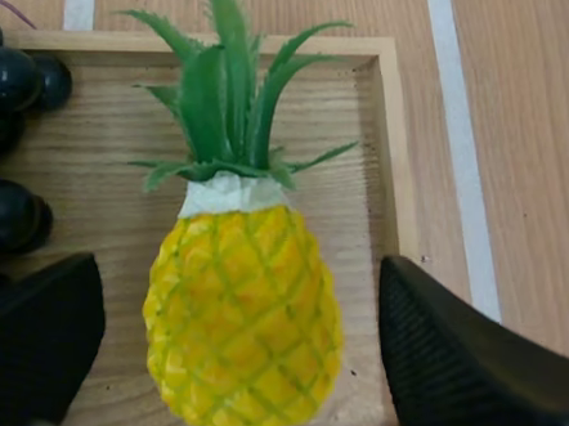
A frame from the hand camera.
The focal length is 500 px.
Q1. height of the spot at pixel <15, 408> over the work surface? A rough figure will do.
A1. 11 cm.

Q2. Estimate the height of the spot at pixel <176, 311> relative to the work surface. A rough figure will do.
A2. 6 cm.

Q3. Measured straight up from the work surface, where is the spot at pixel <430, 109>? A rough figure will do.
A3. 0 cm.

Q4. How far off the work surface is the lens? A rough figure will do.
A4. 20 cm.

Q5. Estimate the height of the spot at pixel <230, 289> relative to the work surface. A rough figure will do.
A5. 6 cm.

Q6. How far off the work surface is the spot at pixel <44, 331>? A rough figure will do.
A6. 10 cm.

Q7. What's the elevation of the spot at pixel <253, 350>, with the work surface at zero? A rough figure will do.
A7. 7 cm.

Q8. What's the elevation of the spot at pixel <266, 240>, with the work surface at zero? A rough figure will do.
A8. 6 cm.

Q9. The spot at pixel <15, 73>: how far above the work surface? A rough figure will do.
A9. 5 cm.

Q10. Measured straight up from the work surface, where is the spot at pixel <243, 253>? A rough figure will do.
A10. 6 cm.

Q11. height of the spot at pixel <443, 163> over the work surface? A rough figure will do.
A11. 0 cm.

